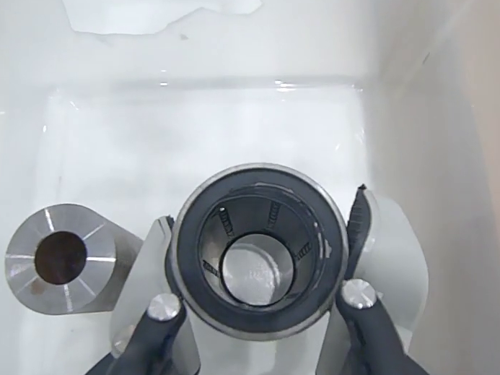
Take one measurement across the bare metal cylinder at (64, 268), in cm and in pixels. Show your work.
Physical size ≈ 3.7 cm
Opposite edges: (44, 313), (91, 209)
Size in pixels = √((91 − 44)² + (313 − 209)²) = 114 px
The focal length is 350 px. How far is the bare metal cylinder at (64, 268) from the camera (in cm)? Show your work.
Depth = focal length × physical size ÷ size in pixels = 350 × 3.7 ÷ 114 = 11.4 cm
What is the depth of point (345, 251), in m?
0.10
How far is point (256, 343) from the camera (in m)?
0.16
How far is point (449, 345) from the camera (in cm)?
12.0
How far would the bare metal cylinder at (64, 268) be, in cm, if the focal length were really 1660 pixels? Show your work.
Depth = focal length × physical size ÷ size in pixels = 1660 × 3.7 ÷ 114 = 53.9 cm
